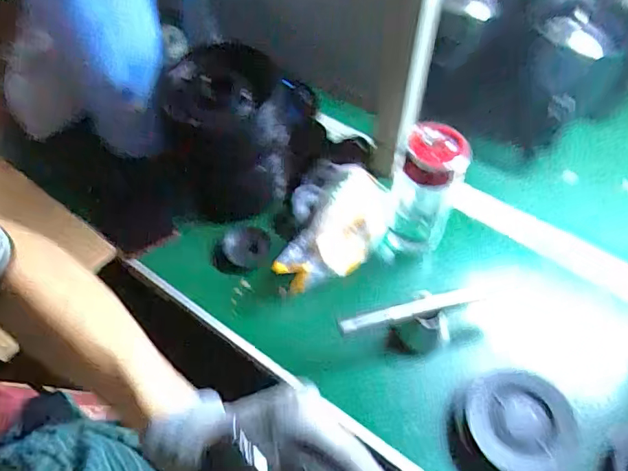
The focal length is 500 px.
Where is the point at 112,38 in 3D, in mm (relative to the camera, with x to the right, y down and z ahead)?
(-252, -247, 623)

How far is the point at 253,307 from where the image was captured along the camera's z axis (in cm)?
61.7

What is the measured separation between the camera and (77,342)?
0.331m

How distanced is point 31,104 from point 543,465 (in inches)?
31.57

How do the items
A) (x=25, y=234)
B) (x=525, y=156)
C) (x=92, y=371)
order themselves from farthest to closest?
(x=525, y=156), (x=25, y=234), (x=92, y=371)

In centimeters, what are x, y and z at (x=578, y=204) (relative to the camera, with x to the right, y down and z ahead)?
(42.5, -5.0, 79.9)

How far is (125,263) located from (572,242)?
622 mm

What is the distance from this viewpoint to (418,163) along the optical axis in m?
0.540

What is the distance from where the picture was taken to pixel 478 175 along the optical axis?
80.1 centimetres

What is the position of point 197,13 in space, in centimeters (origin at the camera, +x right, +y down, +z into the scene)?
(-16.7, -31.9, 71.4)

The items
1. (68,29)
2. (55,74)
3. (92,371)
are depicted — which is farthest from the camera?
(55,74)

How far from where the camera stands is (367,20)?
0.780 m

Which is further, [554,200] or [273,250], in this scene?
[554,200]

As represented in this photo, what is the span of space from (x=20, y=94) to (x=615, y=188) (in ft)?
2.956

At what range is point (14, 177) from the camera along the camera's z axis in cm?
66.8

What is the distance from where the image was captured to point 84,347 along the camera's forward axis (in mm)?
330

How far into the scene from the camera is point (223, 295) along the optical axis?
62.3 cm

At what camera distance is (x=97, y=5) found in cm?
58.7

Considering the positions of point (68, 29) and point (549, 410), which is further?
point (68, 29)

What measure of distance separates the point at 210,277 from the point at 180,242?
65mm

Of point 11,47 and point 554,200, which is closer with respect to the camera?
point 11,47

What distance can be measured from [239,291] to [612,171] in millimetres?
599

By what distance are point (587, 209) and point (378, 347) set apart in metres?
0.455
